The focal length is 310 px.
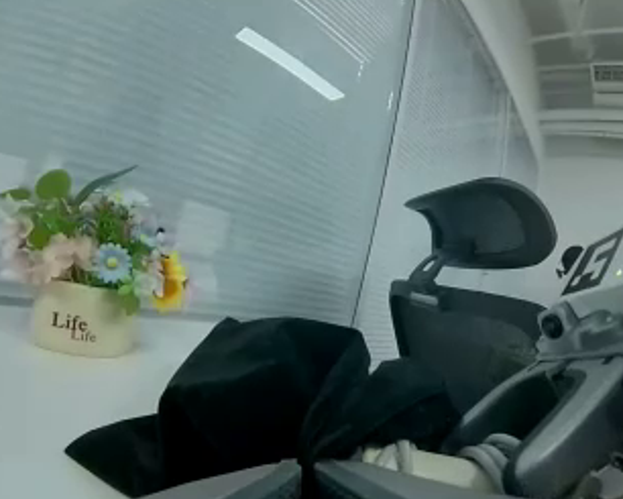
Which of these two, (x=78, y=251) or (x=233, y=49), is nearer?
(x=78, y=251)

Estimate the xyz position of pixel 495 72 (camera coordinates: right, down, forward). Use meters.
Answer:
(1.062, -1.067, 1.577)

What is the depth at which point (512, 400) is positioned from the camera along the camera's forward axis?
0.179m

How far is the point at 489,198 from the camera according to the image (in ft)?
1.614

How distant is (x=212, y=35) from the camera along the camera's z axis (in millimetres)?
557

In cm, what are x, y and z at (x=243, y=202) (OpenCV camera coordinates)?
(-14.2, -10.1, 64.2)

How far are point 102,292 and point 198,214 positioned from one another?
0.321 metres

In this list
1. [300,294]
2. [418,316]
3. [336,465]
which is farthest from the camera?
[300,294]

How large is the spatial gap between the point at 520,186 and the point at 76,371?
25.69 inches

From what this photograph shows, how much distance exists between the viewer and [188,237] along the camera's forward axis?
572 mm

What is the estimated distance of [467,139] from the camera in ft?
4.348

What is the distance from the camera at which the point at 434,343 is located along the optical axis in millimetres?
571

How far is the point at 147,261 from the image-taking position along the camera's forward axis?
30.4 centimetres

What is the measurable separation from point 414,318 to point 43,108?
31.56 inches

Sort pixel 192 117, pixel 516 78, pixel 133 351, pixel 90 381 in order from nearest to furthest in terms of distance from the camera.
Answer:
pixel 90 381 → pixel 133 351 → pixel 192 117 → pixel 516 78

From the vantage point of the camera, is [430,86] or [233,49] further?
[430,86]

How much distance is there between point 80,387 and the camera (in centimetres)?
21.1

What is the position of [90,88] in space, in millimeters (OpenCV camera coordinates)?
(-360, -283, 428)

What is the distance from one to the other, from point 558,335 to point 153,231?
387mm

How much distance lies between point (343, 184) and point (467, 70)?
107.3cm

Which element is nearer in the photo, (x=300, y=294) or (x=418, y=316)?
(x=418, y=316)

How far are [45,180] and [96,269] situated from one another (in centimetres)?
13.8

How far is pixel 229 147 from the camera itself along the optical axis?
1.999 ft
